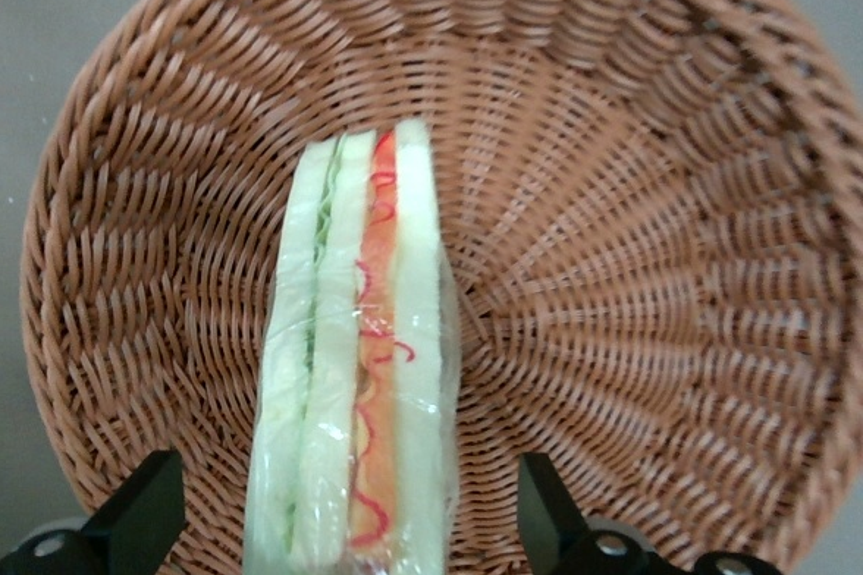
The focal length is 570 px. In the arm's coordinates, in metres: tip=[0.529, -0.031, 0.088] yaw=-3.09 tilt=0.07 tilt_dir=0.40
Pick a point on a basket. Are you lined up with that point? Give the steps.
Basket: at (628, 211)
Going straight down, the gripper lands at: (355, 461)
Error right in the image ≈ 0.097 m
Error up in the image ≈ 0.065 m
Image right, in the arm's axes = (cos(yaw), sin(yaw)) = (cos(-3.09), sin(-3.09)) = (-0.999, -0.052)
Image up, in the arm's axes = (-sin(yaw), cos(yaw)) = (0.052, -0.999)
Move = error right · image right + error up · image up = 0.097 · (-0.999, -0.052) + 0.065 · (0.052, -0.999) = (-0.094, -0.070) m
Target = tip + move = (0.529, -0.031) + (-0.094, -0.070) = (0.435, -0.101) m
Length of the move = √((-0.094)² + (-0.070)²) = 0.117 m
Lined up (within 0.02 m)? 0.117 ≥ 0.02, so no
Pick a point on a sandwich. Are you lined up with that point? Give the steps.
Sandwich: at (357, 373)
Going straight down, the gripper lands at: (355, 461)
Error right in the image ≈ 0.003 m
Error up in the image ≈ 0.030 m
Image right, in the arm's axes = (cos(yaw), sin(yaw)) = (cos(-3.09), sin(-3.09)) = (-0.999, -0.052)
Image up, in the arm's axes = (-sin(yaw), cos(yaw)) = (0.052, -0.999)
Move = error right · image right + error up · image up = 0.003 · (-0.999, -0.052) + 0.030 · (0.052, -0.999) = (-0.001, -0.030) m
Target = tip + move = (0.529, -0.031) + (-0.001, -0.030) = (0.528, -0.061) m
Length of the move = √((-0.001)² + (-0.030)²) = 0.030 m
Lined up (within 0.02 m)? 0.030 ≥ 0.02, so no
